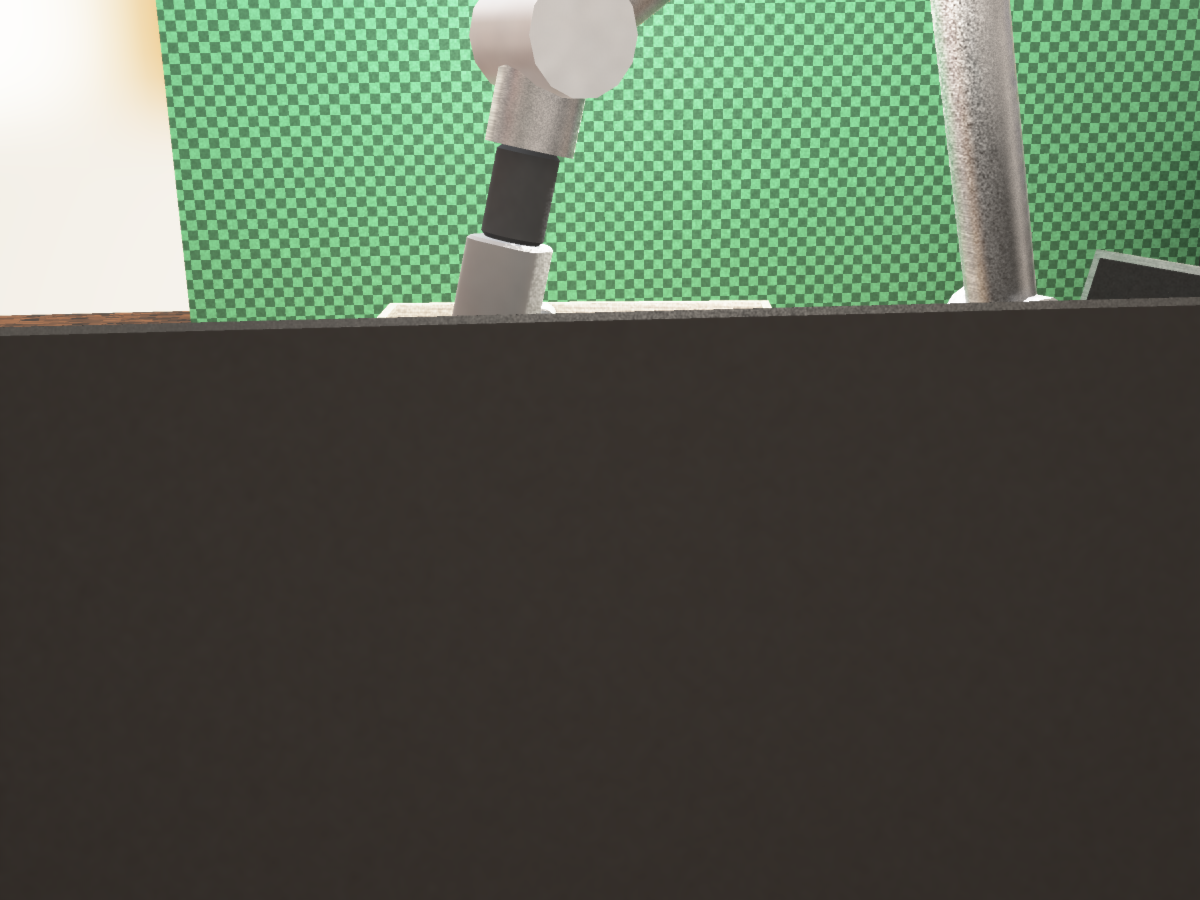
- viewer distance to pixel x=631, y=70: 1.59 meters.
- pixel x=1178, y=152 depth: 1.67 meters.
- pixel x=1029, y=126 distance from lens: 1.64 meters.
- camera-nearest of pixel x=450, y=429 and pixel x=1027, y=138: Pixel x=450, y=429.
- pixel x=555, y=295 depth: 1.67 meters.
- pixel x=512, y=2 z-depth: 0.77 meters.
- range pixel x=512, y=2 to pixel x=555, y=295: 0.90 meters.
